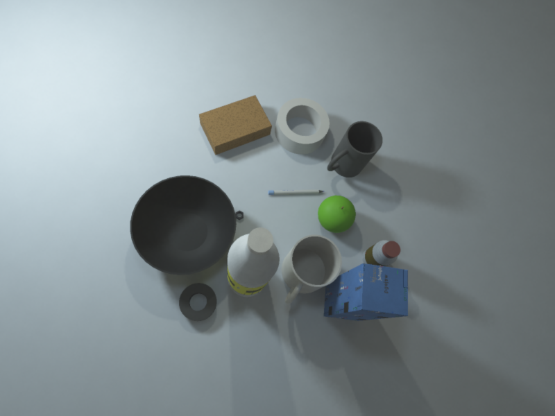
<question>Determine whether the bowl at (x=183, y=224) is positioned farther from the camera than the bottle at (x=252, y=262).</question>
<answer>Yep</answer>
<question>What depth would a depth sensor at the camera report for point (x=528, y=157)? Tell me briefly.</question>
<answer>Maybe 0.891 m.</answer>
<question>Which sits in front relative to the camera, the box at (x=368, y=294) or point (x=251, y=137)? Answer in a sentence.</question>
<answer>I'd say the box at (x=368, y=294).</answer>
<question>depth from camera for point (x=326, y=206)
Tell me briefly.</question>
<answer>Approximately 0.717 m.</answer>
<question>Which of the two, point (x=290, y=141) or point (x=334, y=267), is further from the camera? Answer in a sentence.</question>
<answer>It's point (x=290, y=141).</answer>
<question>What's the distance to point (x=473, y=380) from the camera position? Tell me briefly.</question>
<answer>0.705 m, roughly.</answer>
